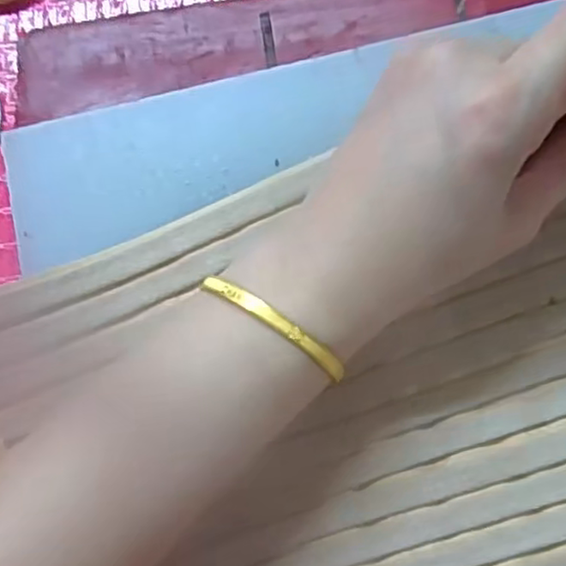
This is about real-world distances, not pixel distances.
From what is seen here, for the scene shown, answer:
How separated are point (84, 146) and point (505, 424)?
0.195m

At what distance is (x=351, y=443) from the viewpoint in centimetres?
23.3

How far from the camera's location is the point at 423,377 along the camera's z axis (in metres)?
0.231

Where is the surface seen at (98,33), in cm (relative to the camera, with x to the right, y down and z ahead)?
(-7.9, -10.7, 29.3)

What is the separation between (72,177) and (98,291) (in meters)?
0.050

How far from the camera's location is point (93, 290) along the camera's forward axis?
25.1 cm

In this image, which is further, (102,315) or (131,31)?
(131,31)

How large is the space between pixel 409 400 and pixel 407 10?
159 mm

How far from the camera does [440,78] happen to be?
0.545ft

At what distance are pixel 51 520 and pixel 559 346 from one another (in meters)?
0.174

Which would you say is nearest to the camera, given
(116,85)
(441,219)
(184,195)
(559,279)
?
(441,219)

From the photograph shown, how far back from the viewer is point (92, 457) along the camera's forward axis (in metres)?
0.190

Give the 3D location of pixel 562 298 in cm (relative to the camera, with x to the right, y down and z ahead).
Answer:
(9.9, 0.6, 22.6)

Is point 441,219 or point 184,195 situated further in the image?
point 184,195

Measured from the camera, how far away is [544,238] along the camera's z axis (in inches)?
9.00

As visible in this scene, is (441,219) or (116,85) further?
(116,85)

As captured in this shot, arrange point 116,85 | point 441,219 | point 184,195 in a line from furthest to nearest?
point 116,85, point 184,195, point 441,219

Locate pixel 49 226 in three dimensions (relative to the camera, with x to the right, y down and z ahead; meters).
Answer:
(-0.094, -0.022, 0.268)

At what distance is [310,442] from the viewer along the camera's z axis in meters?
0.232

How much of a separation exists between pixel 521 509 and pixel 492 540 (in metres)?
0.015

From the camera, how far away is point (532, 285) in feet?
0.747

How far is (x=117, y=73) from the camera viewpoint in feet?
0.955
